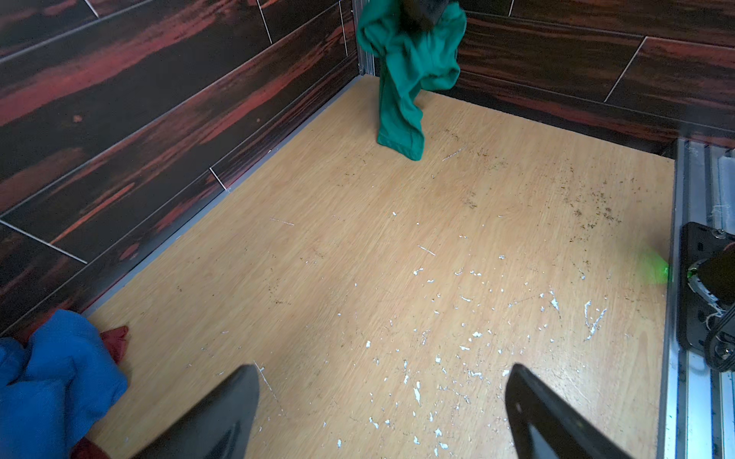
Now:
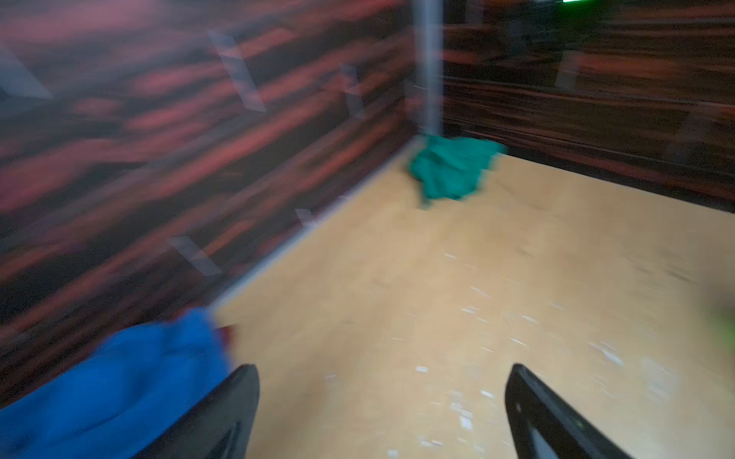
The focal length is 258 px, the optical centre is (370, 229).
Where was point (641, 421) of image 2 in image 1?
[577, 361]
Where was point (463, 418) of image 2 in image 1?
[416, 390]
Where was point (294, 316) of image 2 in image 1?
[212, 303]
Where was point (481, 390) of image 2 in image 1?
[433, 357]
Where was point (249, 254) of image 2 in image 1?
[140, 231]
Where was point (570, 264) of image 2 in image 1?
[514, 212]
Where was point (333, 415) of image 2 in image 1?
[267, 415]
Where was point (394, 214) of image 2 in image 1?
[330, 169]
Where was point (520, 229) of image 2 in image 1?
[466, 179]
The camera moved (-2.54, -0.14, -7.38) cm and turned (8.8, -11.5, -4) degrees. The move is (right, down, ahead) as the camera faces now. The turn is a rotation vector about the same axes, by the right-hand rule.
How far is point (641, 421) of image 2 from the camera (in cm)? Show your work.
Same point in image 1: (577, 361)
Lens distortion: small, but non-square pixels can throw off triangulation
Depth ≈ 30.4 cm
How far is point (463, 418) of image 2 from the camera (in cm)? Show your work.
Same point in image 1: (416, 390)
Lens distortion: small, but non-square pixels can throw off triangulation
Depth ≈ 33.6 cm
